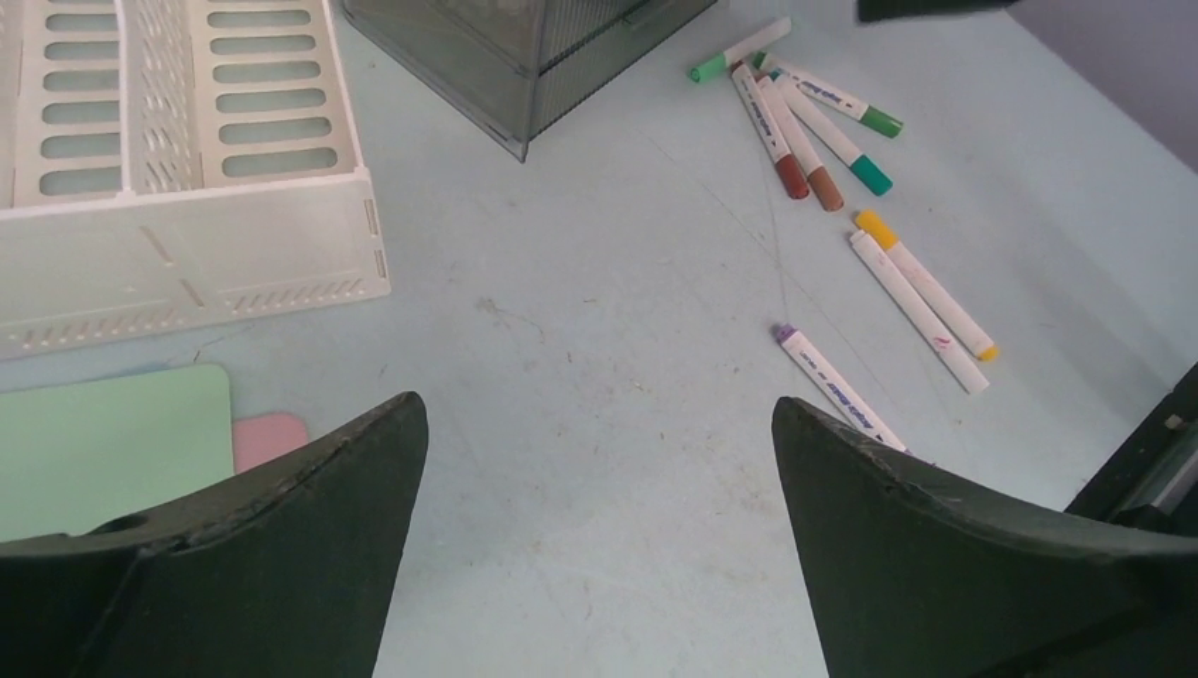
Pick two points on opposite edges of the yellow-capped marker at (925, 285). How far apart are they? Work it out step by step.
Physical size: about 12.3 cm
Edge pixels: (859, 212), (992, 358)
Apparent size = sqrt((992 - 859)^2 + (358 - 212)^2) = 197 px
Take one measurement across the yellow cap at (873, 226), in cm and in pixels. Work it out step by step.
Physical size: about 3.1 cm
Edge pixels: (859, 212), (892, 245)
Apparent size = sqrt((892 - 859)^2 + (245 - 212)^2) = 47 px
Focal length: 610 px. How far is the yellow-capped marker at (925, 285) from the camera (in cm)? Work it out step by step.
Depth = focal length * physical size / apparent size = 610 * 12.3 / 197 = 38.1 cm
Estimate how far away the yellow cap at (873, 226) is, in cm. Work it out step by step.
Depth = focal length * physical size / apparent size = 610 * 3.1 / 47 = 40.2 cm
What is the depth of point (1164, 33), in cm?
53.8
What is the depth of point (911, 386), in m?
0.359
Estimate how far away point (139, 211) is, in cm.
21.5
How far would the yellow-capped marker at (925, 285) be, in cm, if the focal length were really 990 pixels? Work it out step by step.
Depth = focal length * physical size / apparent size = 990 * 12.3 / 197 = 61.8 cm
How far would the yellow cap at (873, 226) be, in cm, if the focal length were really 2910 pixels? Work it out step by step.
Depth = focal length * physical size / apparent size = 2910 * 3.1 / 47 = 191.9 cm
